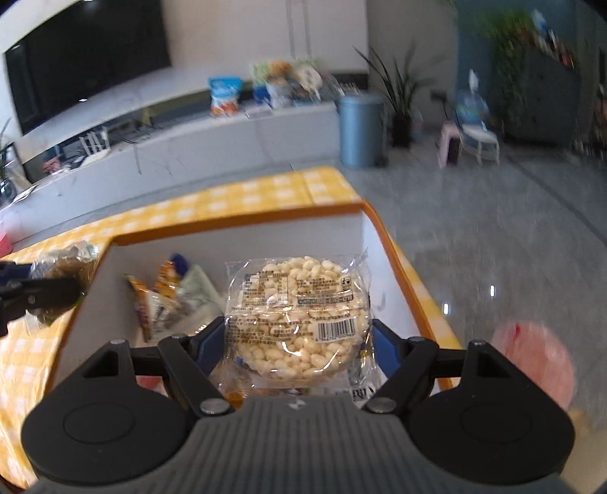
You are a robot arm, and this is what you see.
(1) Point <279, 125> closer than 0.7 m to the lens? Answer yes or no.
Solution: no
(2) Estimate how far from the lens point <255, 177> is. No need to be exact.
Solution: Looks like 1.50 m.
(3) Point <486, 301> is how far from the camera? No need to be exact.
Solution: Approximately 0.78 m.
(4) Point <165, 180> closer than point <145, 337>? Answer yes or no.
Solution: no
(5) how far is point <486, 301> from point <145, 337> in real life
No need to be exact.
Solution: Estimated: 0.94 m.
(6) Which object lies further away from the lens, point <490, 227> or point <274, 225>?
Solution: Point <490, 227> lies farther out.
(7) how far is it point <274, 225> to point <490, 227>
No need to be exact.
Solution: They're about 1.16 m apart.
